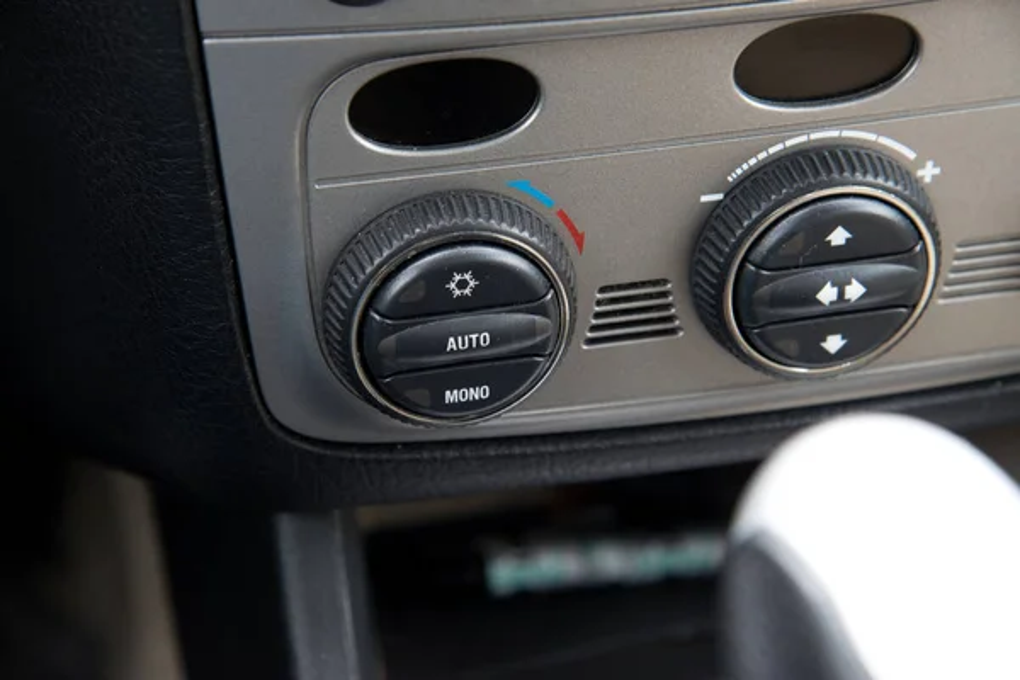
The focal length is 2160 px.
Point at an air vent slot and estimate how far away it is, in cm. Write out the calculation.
Position in the image: (633, 313)
Edge pixels: (589, 327), (672, 303)
Apparent size = √((672 − 589)² + (327 − 303)²) = 86 px
Real size ≈ 1.8 cm
Distance = focal length × real size / apparent size = 2160 × 1.8 / 86 = 45.2 cm
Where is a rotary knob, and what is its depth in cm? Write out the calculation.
Position in the image: (449, 308)
Edge pixels: (328, 359), (568, 255)
Apparent size = √((568 − 328)² + (359 − 255)²) = 262 px
Real size ≈ 5.2 cm
Distance = focal length × real size / apparent size = 2160 × 5.2 / 262 = 42.9 cm
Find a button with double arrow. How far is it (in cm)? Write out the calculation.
Position in the image: (830, 289)
Edge pixels: (735, 301), (927, 276)
Apparent size = √((927 − 735)² + (301 − 276)²) = 194 px
Real size ≈ 4.0 cm
Distance = focal length × real size / apparent size = 2160 × 4.0 / 194 = 44.5 cm
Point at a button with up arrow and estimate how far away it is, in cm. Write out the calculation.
Position in the image: (835, 233)
Edge pixels: (748, 252), (912, 223)
Apparent size = √((912 − 748)² + (252 − 223)²) = 167 px
Real size ≈ 3.4 cm
Distance = focal length × real size / apparent size = 2160 × 3.4 / 167 = 44.0 cm
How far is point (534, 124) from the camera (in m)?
0.42
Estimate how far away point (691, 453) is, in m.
0.49
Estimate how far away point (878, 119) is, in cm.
43.8
